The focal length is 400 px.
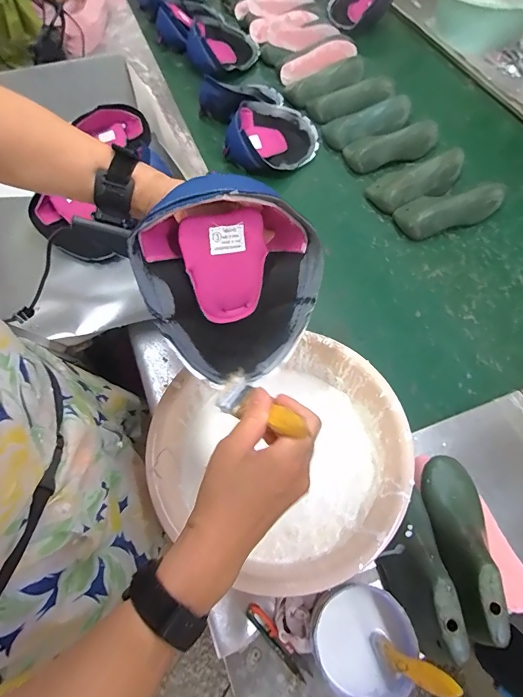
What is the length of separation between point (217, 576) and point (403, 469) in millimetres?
275

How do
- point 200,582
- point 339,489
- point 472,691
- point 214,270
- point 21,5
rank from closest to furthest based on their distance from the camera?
point 200,582, point 214,270, point 339,489, point 21,5, point 472,691

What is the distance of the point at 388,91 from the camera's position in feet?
3.307

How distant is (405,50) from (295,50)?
370 millimetres

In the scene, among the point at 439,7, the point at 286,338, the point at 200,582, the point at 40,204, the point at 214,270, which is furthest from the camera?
the point at 439,7

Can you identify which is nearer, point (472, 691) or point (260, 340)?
point (260, 340)

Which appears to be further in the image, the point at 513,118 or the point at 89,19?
the point at 89,19

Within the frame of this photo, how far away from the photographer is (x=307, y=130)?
0.965 m

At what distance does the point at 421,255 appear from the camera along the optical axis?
0.821 m

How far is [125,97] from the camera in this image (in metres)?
0.933

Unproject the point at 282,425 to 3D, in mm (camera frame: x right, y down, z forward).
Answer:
(17, 59, 309)

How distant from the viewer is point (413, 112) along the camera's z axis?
3.604ft

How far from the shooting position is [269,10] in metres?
1.254

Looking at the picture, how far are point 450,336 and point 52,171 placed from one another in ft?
2.147

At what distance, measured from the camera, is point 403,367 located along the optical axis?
0.725 meters

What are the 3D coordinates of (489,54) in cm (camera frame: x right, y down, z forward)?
(64.7, -83.4, 113.3)

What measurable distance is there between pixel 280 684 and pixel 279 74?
1346 millimetres

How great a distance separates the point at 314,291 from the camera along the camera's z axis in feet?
1.365

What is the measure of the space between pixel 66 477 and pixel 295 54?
1273mm

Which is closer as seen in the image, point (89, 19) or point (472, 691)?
point (472, 691)

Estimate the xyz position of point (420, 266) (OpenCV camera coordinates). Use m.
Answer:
(0.320, -0.165, 0.803)

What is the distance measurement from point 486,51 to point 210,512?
4.798 ft

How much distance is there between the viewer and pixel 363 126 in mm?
964
